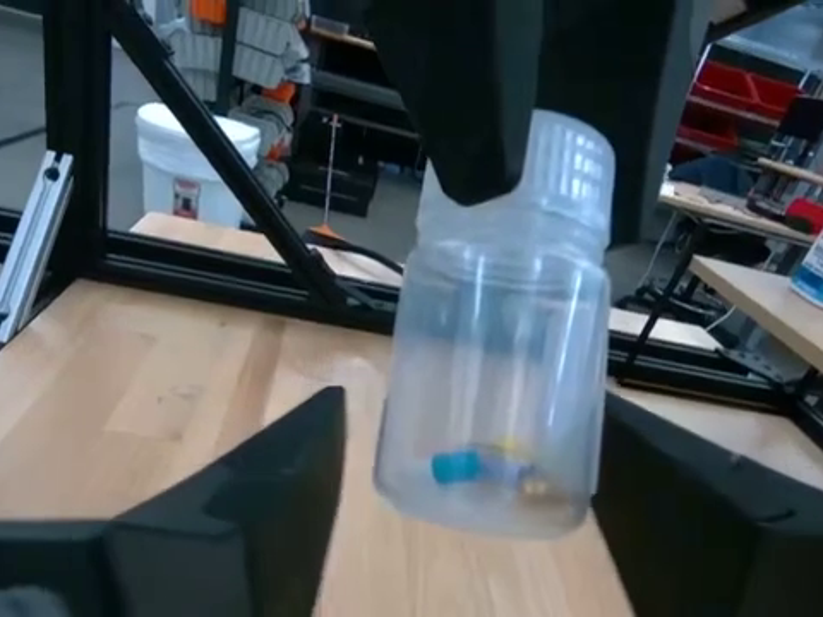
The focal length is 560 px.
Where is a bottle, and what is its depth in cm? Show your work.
Position in the image: (487, 460)
Endpoints: (477, 529), (538, 110)
Apparent size = sqrt((538 - 477)^2 + (529 - 110)^2) = 423 px
True size: about 6.3 cm
Distance from the camera = focal length * true size / apparent size = 560 * 6.3 / 423 = 8.3 cm
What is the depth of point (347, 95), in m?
3.858
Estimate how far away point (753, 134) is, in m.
4.073
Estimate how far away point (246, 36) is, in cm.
225.3
